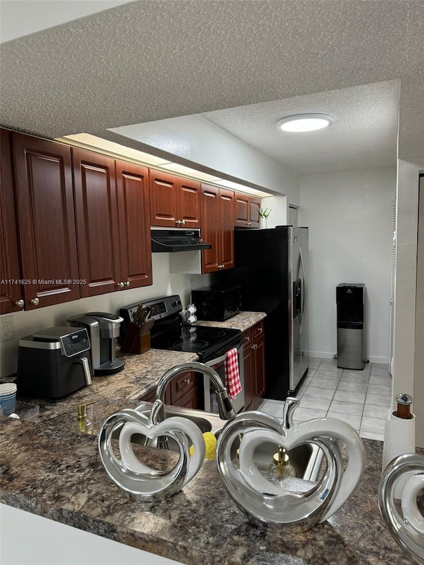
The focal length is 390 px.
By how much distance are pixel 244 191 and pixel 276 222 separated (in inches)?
28.8

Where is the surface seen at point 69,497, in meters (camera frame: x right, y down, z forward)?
(-0.31, 0.46, 0.85)

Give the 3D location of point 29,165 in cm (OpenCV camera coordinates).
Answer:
(-83, -53, 179)

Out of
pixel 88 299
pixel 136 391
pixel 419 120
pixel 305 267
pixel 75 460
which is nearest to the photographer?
pixel 75 460

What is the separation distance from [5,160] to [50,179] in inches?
9.4

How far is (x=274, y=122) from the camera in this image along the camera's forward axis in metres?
2.90

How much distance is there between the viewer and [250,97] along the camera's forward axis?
1.30 metres

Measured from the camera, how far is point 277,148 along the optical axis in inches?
146

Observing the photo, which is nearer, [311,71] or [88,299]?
[311,71]

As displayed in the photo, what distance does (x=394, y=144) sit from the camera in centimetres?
366

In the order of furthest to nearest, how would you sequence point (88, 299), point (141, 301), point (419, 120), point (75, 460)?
1. point (141, 301)
2. point (88, 299)
3. point (419, 120)
4. point (75, 460)

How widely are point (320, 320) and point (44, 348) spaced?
4329mm

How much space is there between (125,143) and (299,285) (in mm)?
2810

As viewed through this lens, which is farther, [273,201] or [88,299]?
[273,201]

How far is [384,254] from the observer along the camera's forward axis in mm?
5109

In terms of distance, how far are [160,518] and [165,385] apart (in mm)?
341

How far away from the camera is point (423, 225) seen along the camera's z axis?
2.34m

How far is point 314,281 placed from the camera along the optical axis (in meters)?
5.51

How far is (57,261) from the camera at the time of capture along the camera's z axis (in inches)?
76.7

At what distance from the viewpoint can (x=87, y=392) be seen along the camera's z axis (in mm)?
2008

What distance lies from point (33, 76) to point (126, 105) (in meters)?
0.34

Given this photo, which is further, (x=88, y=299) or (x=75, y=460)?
(x=88, y=299)

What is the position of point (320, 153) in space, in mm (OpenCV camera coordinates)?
(1097, -1300, 3975)
